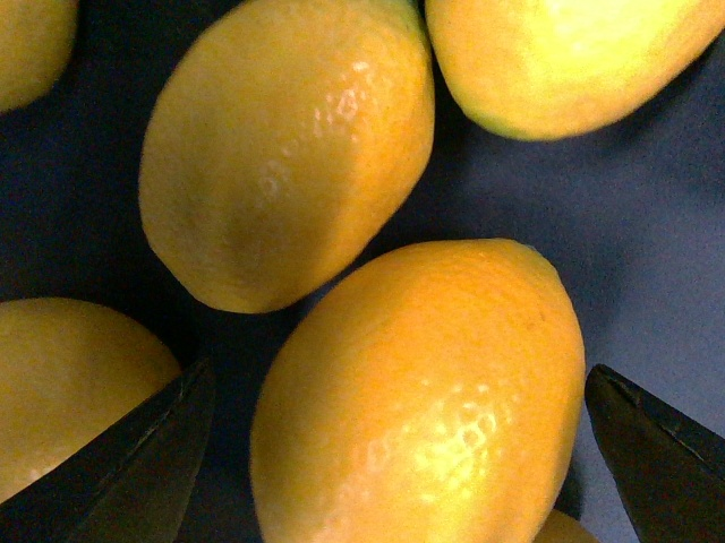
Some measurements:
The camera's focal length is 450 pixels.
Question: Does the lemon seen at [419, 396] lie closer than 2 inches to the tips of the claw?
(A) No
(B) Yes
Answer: (B) Yes

